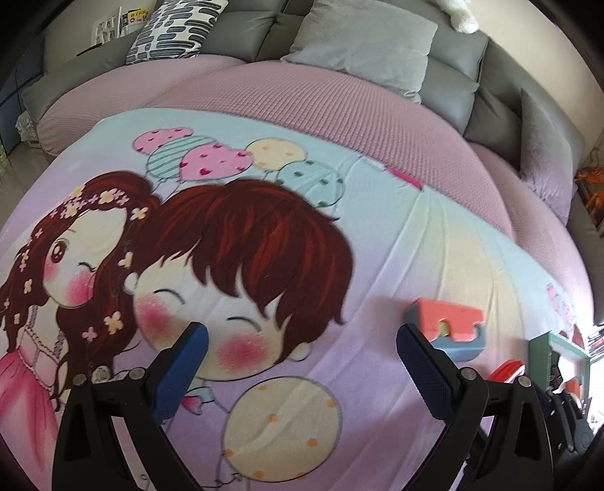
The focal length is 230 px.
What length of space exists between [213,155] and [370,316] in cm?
18.2

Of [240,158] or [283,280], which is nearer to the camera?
[283,280]

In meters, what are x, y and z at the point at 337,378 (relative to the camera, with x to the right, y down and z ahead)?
(0.020, 0.065, 0.115)

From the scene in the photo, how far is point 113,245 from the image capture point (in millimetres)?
119

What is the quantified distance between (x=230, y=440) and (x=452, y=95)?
94.5cm

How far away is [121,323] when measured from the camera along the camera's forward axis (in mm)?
101

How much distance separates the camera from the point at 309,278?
14.0 cm

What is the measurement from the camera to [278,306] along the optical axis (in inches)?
5.01

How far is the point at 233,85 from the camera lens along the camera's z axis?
318 millimetres

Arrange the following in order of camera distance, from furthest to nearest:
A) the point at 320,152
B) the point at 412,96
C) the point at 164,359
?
1. the point at 412,96
2. the point at 320,152
3. the point at 164,359

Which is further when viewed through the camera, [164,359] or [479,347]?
[479,347]

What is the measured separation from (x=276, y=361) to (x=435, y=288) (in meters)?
0.13

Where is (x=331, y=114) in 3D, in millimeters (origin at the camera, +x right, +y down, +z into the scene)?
(46, -220, 298)

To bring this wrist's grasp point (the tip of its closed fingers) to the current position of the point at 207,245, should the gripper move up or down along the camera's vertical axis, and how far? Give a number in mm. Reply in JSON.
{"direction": "up", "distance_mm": 44}

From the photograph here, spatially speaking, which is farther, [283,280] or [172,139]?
[172,139]

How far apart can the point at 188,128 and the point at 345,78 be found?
0.44 m

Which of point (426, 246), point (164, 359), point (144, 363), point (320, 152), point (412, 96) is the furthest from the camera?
point (412, 96)

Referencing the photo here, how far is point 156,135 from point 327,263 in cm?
22.5

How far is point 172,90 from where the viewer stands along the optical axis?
0.31 meters

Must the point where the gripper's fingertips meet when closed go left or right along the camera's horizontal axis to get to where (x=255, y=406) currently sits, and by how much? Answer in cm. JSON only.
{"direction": "left", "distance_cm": 2.3}

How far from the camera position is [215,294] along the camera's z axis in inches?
4.83

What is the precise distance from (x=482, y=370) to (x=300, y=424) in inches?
5.87

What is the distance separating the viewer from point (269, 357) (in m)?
0.11

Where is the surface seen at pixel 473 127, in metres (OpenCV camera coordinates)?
(0.621, -0.478, 0.557)

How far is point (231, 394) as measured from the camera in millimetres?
101

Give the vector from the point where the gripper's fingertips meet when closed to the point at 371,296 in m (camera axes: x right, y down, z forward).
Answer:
(0.045, -0.012, 0.012)

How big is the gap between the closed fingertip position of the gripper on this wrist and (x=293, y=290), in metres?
0.02
